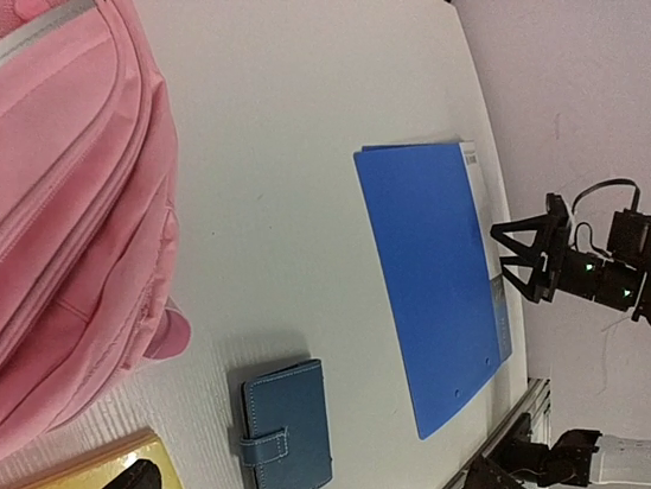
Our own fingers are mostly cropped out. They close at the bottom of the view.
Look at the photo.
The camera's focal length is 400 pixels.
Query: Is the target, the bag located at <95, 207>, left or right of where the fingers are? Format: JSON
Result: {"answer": "left"}
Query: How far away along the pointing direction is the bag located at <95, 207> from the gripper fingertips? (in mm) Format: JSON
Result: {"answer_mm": 94}
